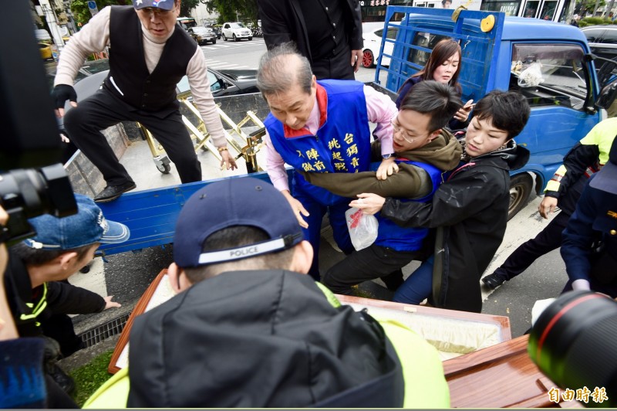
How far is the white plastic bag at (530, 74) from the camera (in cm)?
309.6
